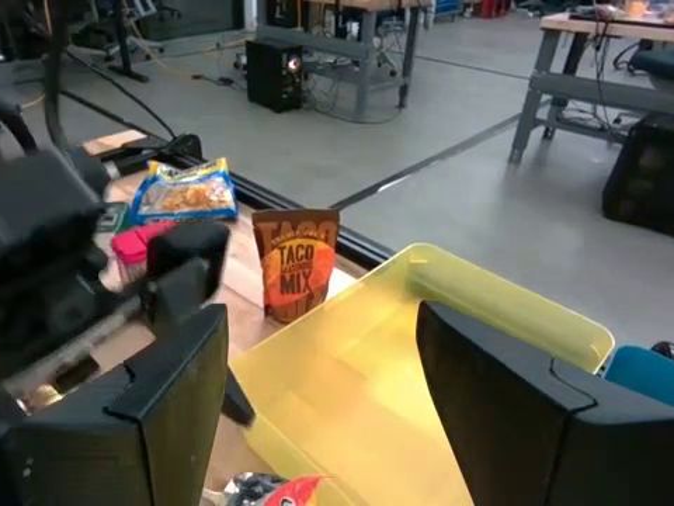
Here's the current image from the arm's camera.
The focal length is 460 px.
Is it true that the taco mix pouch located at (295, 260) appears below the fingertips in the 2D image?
no
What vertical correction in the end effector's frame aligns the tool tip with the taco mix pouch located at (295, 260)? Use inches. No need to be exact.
4 inches down
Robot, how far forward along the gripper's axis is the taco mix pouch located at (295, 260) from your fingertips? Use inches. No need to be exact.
12 inches
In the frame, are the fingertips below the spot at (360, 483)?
no
